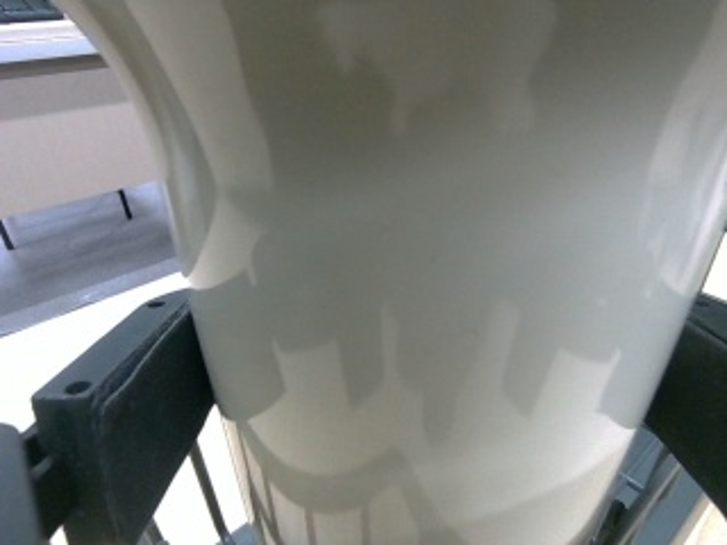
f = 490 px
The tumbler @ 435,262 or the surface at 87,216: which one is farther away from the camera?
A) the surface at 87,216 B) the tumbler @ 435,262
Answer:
A) the surface at 87,216
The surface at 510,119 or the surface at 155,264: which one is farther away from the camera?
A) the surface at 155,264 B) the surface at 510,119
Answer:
A) the surface at 155,264
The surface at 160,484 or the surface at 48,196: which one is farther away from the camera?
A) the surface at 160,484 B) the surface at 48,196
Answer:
B) the surface at 48,196
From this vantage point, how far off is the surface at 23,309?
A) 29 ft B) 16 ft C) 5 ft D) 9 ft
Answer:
C) 5 ft
